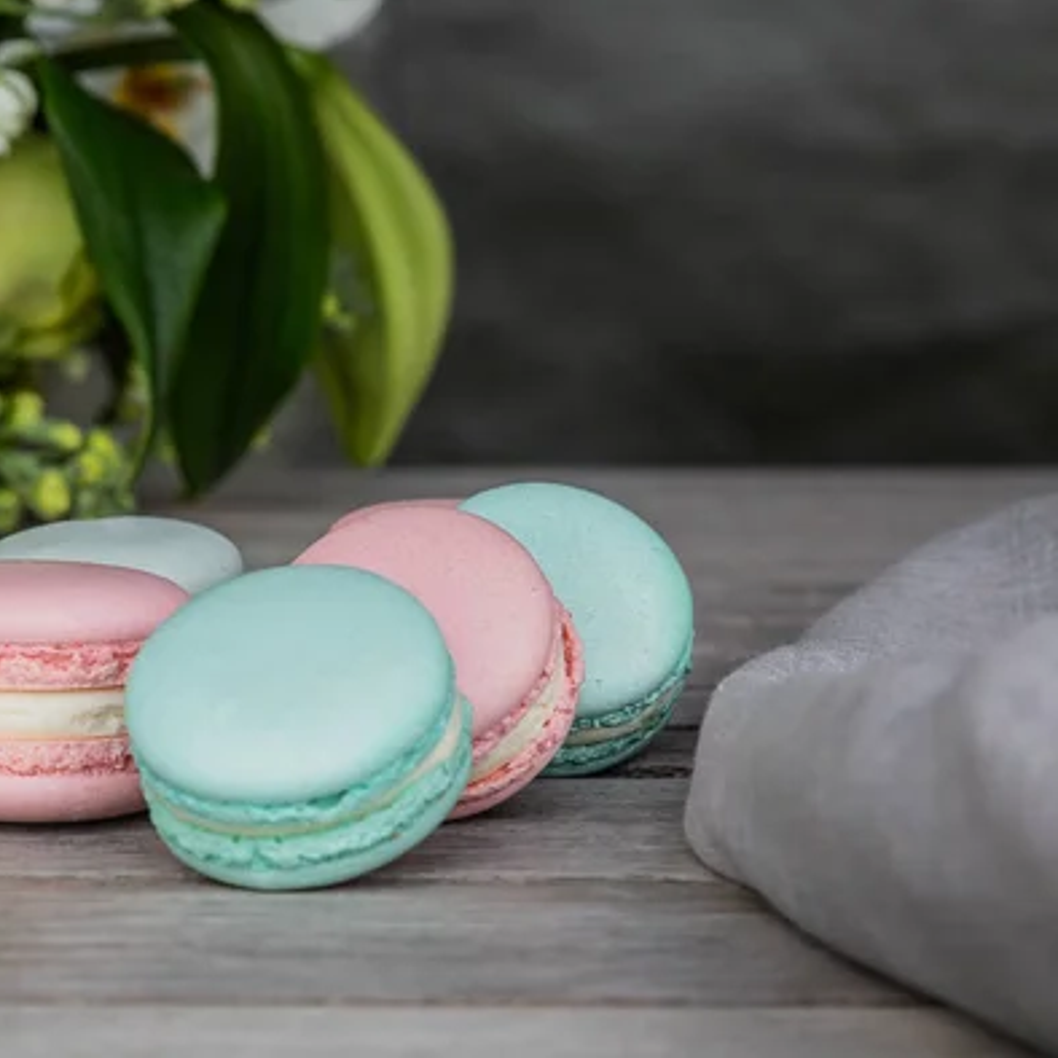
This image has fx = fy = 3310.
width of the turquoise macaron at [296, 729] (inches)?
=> Just about 1.7 in.
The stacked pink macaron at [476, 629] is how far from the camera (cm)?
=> Looks like 47.8 cm.
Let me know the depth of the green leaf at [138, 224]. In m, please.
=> I'd say 0.698 m.
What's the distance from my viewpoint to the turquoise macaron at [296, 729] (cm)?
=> It's about 44.2 cm away.
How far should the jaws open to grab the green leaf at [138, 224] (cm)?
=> Roughly 2.9 cm.
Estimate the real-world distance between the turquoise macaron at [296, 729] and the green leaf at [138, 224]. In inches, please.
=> Close to 10.7 in.
